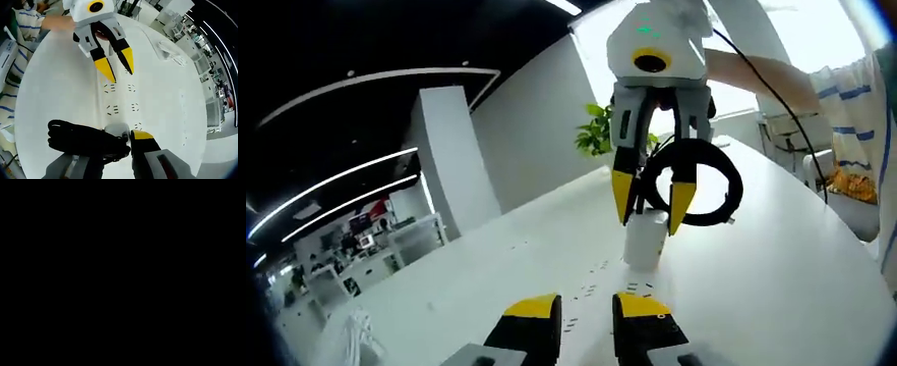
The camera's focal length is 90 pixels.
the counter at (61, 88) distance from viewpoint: 16.5 cm
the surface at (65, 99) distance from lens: 16.3 cm
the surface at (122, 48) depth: 15.2 cm
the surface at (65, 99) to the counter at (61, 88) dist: 2.7 cm
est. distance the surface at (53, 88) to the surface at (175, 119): 39.5 cm
